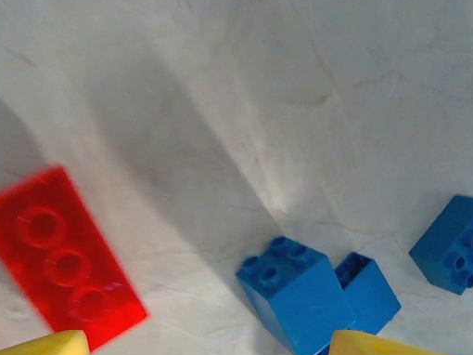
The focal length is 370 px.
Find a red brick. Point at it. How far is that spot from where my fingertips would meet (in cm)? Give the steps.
Where the fingertips would meet: pixel (209, 350), depth ~ 9.3 cm
Red brick: pixel (54, 257), depth ~ 12.2 cm
Ahead = object depth - fingertip depth = 12.2 - 9.3 = 2.9 cm
Right of the fingertips ~ -5.2 cm
Down from the fingertips ~ -2.0 cm
Distance = sqrt(ahead**2 + right**2 + down**2) = sqrt(2.9**2 + (-5.2)**2 + (-2.0)**2) = 6.3 cm
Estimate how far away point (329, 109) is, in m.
0.17
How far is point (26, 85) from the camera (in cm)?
12.8
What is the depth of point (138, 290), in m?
0.16
